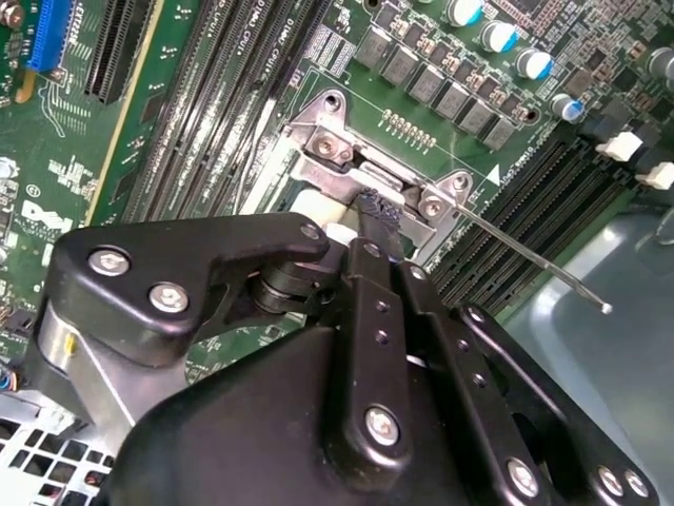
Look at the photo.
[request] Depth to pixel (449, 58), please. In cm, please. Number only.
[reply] 13.3
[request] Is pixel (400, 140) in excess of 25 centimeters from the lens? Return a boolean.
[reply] False
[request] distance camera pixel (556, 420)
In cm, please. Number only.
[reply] 9.2
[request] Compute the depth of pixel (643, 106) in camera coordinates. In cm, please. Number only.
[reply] 14.1
